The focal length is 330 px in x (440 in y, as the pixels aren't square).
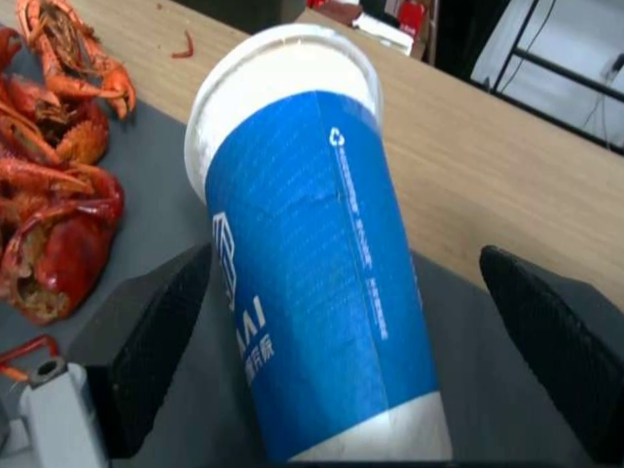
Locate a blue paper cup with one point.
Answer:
(316,263)

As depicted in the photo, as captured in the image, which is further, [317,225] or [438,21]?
[438,21]

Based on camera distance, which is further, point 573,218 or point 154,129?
point 573,218

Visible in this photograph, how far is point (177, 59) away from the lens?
270mm

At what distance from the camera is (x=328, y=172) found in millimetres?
107

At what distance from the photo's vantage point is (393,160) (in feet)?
0.82

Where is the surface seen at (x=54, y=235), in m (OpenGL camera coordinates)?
(-0.104, 0.000, -0.133)

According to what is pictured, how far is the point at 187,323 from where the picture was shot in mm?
102

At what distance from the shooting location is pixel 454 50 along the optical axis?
2179 millimetres

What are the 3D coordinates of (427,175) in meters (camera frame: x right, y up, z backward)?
(0.088, 0.033, -0.246)

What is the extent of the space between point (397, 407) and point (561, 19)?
259.4 centimetres

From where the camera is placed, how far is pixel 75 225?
0.460 ft

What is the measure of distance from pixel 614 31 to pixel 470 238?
8.273 feet

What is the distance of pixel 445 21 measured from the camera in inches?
83.96

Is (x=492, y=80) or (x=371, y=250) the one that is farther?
(x=492, y=80)

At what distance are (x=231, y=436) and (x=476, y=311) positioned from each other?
0.14 m

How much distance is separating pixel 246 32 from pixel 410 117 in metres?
0.17

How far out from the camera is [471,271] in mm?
199
